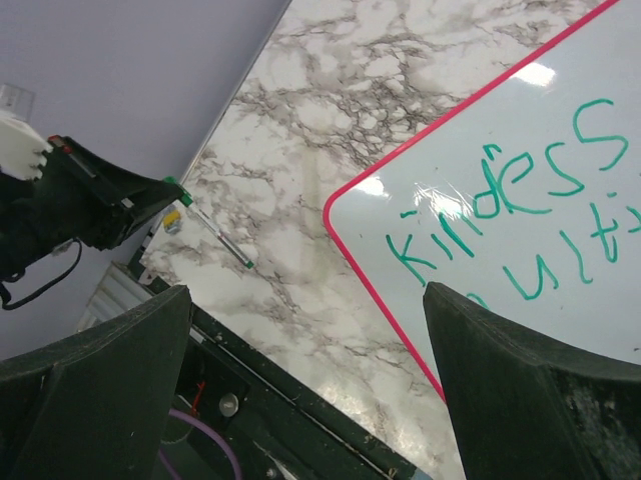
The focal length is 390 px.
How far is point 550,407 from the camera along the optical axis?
7.0 cm

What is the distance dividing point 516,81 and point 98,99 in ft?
1.929

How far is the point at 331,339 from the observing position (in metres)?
0.491

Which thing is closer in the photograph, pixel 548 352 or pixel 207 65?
pixel 548 352

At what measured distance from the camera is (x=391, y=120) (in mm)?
556

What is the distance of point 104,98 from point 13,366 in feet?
2.130

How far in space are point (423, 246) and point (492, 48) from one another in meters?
0.346

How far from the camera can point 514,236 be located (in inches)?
13.11

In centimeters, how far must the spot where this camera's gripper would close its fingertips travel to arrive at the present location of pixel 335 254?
37.8

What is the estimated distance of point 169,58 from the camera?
664mm

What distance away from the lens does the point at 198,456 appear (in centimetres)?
51.5

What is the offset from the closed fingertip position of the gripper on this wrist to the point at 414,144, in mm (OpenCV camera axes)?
(84, -104, 188)

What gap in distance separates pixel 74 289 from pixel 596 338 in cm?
76.3

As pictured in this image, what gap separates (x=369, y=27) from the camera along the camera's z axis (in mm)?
634

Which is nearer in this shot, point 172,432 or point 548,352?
point 548,352

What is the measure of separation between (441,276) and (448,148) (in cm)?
11.1

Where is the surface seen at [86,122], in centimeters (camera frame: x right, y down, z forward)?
(-36.6, -18.6, 60.2)

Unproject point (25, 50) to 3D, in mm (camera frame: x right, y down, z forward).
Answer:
(-395, -255, 517)

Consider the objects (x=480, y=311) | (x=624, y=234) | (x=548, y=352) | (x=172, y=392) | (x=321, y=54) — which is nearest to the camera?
(x=548, y=352)

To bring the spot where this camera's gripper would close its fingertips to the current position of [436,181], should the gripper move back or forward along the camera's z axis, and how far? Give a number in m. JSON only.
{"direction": "forward", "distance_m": 0.189}

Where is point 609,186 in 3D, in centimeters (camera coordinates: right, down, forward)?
(23.1, -4.5, 31.4)

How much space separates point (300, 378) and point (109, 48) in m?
0.559

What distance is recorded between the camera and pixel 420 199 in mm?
343

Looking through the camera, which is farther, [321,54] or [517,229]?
[321,54]

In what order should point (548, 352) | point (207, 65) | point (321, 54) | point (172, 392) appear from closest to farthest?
1. point (548, 352)
2. point (172, 392)
3. point (321, 54)
4. point (207, 65)

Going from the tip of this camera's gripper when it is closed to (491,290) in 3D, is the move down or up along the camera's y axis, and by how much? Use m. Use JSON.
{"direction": "down", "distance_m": 0.023}

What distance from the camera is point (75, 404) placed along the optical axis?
0.260 ft
